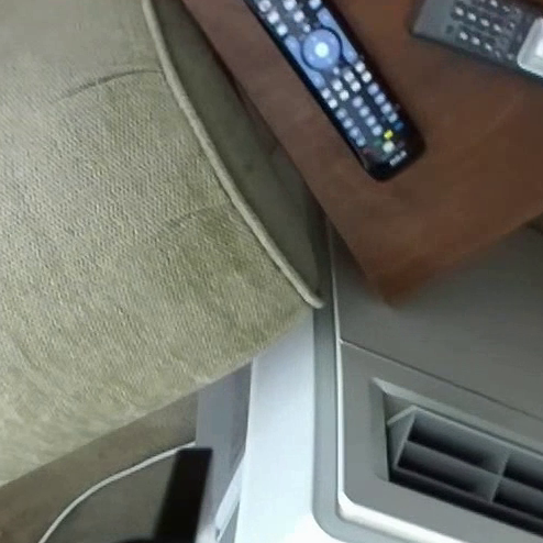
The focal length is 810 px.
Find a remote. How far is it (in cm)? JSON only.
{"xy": [318, 59], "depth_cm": 57.6}
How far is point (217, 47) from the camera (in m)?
0.595
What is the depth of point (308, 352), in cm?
63.2
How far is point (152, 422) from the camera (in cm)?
141.8
